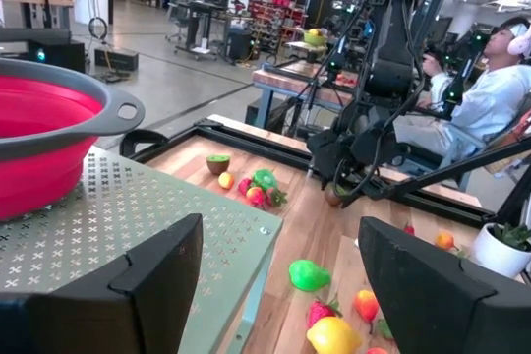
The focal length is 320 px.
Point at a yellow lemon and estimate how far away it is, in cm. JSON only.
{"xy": [333, 338], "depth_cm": 33.5}
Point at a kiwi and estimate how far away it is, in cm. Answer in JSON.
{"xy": [217, 161], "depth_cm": 64.7}
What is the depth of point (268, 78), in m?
1.764
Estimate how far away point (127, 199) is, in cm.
28.6
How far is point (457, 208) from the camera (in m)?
0.708
